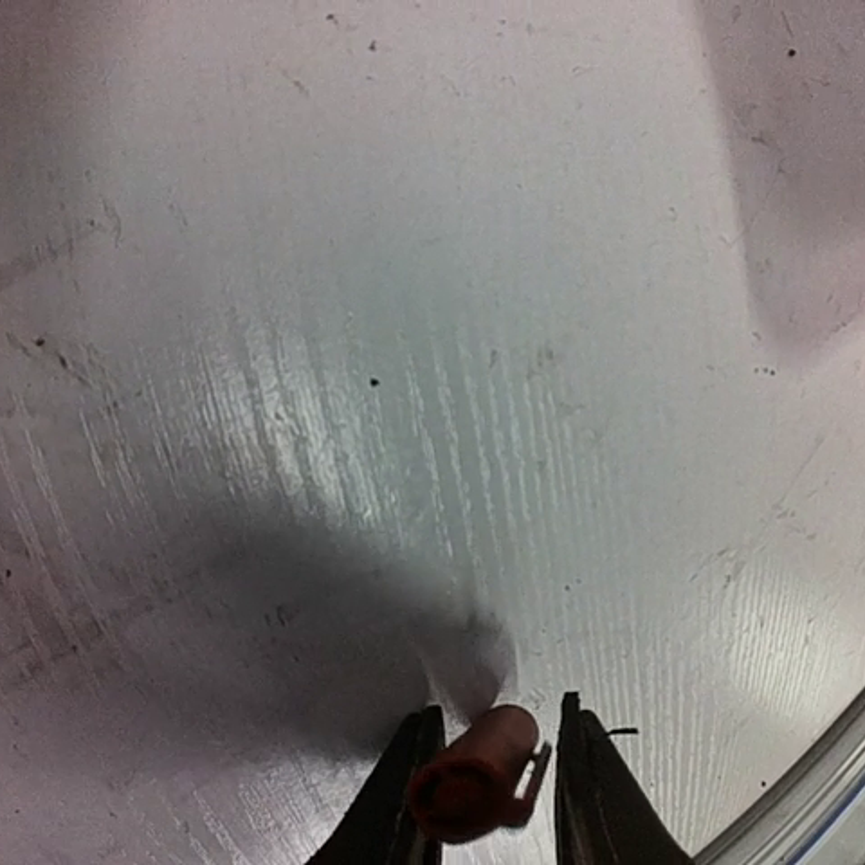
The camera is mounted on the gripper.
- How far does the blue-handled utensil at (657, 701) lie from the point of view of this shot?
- I don't see any blue-handled utensil in this image.
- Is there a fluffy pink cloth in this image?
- No.
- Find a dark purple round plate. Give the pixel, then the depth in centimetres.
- I can't see the dark purple round plate here.
